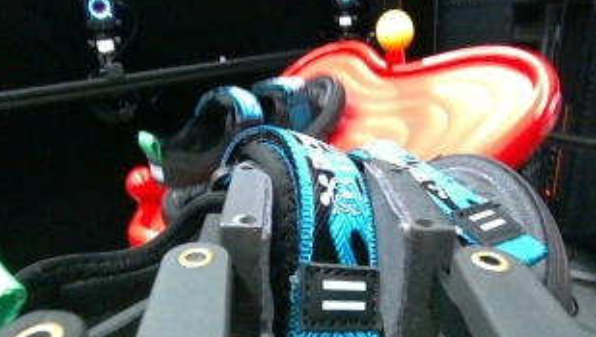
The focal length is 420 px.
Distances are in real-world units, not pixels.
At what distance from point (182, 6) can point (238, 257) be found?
133.1 centimetres

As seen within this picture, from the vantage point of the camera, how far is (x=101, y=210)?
1.262 meters

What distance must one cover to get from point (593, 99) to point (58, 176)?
1961 mm

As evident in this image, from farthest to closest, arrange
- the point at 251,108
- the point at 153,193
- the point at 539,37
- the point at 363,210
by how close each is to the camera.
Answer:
the point at 539,37 > the point at 153,193 > the point at 251,108 > the point at 363,210

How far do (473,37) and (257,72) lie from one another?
2.416ft

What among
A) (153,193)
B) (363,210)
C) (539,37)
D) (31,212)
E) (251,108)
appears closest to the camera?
(363,210)

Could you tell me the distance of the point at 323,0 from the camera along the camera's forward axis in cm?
151.4

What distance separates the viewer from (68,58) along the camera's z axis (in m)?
1.128

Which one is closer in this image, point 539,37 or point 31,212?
point 31,212

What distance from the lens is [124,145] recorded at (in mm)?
1247

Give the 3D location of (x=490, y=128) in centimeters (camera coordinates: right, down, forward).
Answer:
(12.7, -2.7, 28.3)

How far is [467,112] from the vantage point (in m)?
0.310

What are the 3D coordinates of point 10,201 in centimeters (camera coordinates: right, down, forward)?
(-79.6, 9.1, 111.3)

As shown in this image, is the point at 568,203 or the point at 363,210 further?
the point at 568,203

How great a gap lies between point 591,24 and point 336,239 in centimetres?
198.9

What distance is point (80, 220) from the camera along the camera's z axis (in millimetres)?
1233

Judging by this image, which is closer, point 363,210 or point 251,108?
point 363,210

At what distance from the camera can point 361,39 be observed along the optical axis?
1.577 metres

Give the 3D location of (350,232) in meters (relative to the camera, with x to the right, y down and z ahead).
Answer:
(0.011, 0.014, 0.093)

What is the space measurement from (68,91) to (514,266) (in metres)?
1.229

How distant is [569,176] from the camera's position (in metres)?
1.697

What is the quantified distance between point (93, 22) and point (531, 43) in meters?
1.636

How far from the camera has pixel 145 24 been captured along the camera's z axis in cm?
121.3
